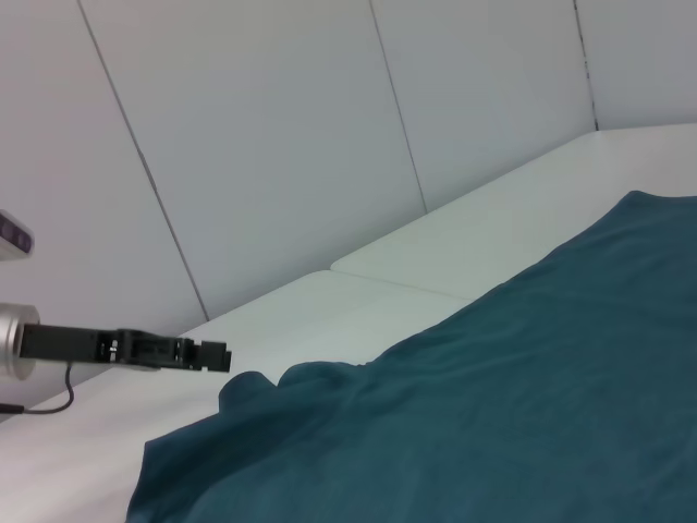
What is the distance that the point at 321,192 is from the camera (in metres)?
0.975

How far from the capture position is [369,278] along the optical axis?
838mm

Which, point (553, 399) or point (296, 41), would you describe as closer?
point (553, 399)

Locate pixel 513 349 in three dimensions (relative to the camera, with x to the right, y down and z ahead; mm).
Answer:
(128, 68, 536)

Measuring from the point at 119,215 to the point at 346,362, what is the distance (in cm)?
39.0

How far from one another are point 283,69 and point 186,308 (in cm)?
35.5

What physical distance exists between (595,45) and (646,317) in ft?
2.521

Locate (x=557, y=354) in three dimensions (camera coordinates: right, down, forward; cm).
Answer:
(15.4, 6.9, 50.7)

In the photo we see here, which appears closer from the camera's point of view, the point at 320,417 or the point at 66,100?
the point at 320,417

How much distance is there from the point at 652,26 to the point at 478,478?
0.905m

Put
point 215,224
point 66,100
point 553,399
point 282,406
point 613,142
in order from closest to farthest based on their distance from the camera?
point 553,399 < point 282,406 < point 66,100 < point 215,224 < point 613,142

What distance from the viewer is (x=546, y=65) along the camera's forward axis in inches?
44.94

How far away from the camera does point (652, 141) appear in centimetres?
102.3

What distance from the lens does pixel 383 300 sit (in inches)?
29.42

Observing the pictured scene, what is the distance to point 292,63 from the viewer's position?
922 mm

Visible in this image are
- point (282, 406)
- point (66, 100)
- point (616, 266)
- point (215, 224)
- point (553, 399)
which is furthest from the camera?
point (215, 224)

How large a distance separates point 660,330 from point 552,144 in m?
0.743

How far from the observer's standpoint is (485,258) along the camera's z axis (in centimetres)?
77.0

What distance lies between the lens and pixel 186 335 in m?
0.854

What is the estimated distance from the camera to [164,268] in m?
0.876

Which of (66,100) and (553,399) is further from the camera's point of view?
(66,100)

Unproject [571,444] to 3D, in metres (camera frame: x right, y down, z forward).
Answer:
(0.131, 0.109, 0.404)

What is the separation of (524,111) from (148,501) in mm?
905
